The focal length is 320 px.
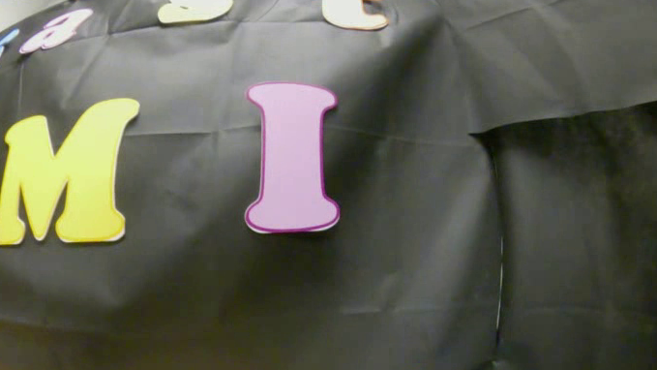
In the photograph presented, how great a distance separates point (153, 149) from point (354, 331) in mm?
555

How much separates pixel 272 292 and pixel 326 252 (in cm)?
12.9

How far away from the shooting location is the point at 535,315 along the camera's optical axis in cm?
48.8

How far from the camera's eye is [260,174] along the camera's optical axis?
1.742 feet

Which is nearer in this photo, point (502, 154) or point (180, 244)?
point (180, 244)

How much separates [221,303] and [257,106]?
1.325 ft

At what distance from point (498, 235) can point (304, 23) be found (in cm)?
75.8

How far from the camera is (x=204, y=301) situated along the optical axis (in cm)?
46.7

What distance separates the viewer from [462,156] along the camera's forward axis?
25.78 inches

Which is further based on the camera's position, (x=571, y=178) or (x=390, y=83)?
(x=390, y=83)

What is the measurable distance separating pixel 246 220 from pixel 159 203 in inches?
6.39

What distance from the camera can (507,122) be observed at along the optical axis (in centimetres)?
60.5

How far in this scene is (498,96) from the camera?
627 mm

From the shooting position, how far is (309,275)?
53.3 centimetres

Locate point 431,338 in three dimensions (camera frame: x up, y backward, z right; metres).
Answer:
(-0.349, -0.541, 0.218)

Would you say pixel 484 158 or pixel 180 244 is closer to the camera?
pixel 180 244

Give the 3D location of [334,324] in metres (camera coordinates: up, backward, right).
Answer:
(-0.297, -0.528, 0.011)

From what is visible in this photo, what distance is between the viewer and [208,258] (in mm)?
483

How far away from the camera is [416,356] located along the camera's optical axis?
528 mm

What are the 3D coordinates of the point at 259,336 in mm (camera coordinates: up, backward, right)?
(-304, -487, -127)

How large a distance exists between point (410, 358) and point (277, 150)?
0.54 m
